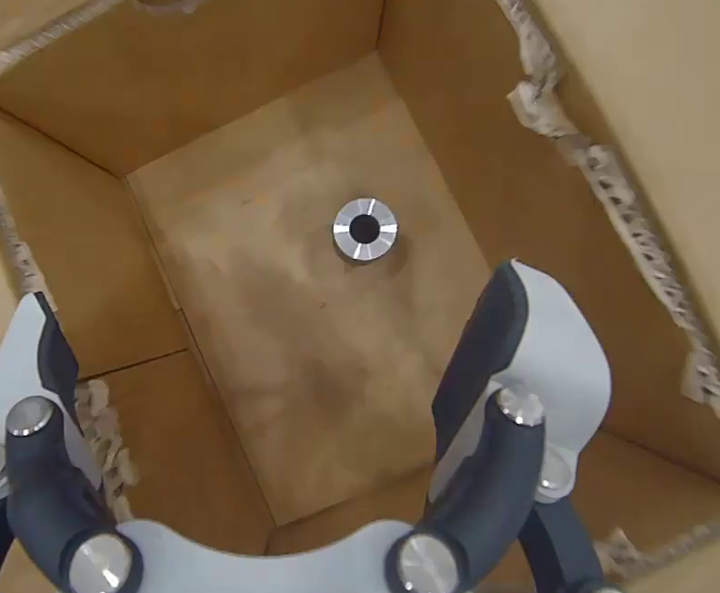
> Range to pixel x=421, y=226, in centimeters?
32.1 cm
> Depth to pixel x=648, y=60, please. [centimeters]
16.5 cm
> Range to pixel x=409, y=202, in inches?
12.6 in
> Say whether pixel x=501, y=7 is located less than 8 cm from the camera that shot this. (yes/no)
No
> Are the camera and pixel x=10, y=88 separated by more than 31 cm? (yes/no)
No
